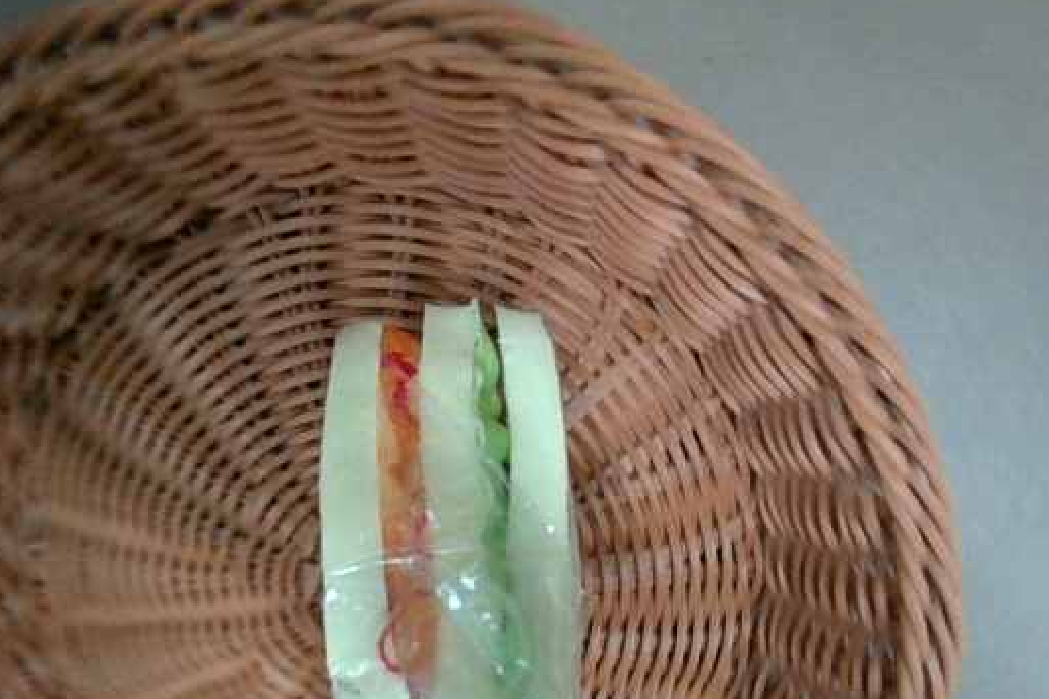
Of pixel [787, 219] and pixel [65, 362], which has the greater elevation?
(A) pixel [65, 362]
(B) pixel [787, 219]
B
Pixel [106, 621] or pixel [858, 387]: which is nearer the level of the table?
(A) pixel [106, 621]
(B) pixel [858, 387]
A
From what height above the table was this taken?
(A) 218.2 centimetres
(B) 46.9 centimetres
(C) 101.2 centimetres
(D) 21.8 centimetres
D
